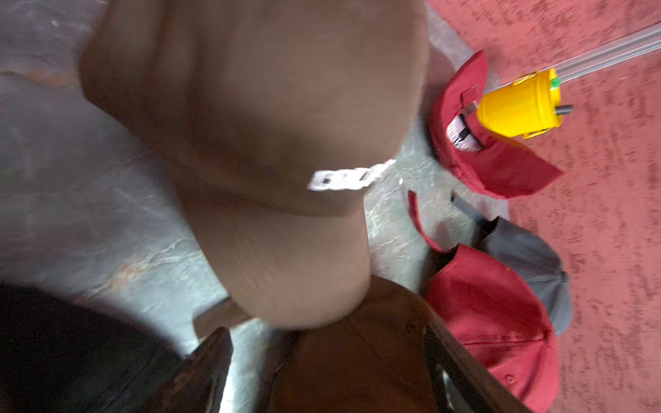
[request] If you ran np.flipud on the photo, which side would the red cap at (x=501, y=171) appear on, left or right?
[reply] right
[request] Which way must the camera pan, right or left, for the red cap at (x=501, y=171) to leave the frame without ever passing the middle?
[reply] left
